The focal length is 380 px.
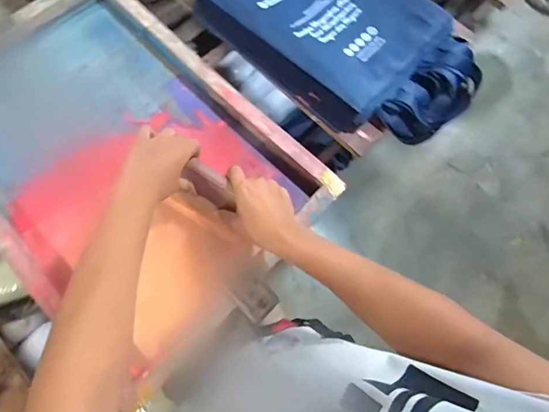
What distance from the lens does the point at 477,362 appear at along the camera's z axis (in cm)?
40.7

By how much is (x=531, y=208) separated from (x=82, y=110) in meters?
1.806

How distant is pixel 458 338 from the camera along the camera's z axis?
0.422 meters

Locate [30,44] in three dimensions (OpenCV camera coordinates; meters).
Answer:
(-0.456, -0.302, 0.651)

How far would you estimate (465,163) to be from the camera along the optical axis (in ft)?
6.396

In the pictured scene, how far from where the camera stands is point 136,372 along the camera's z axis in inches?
22.10

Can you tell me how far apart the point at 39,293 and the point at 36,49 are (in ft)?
1.452

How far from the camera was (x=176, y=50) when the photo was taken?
0.665 m

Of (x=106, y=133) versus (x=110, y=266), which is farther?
(x=106, y=133)

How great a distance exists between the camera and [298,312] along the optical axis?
144.6cm

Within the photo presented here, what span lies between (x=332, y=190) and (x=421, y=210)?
1173 millimetres

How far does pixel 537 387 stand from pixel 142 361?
1.551ft

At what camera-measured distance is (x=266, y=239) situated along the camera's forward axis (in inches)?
19.32

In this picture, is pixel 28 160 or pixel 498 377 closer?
pixel 498 377

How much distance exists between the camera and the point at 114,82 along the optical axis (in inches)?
26.58

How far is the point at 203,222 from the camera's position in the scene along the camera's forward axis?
24.63 inches

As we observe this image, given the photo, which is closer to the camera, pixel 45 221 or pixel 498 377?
pixel 498 377

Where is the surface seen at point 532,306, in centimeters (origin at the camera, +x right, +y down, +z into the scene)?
(117.9, 44.8, 194.4)

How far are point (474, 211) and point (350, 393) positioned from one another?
1.800 m

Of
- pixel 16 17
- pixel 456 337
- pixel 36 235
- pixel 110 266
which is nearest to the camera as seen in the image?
pixel 110 266

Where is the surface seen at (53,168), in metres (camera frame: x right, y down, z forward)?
(-0.385, -0.066, 0.631)

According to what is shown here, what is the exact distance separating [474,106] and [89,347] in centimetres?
194.7

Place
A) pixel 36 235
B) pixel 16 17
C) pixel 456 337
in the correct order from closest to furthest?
1. pixel 456 337
2. pixel 36 235
3. pixel 16 17
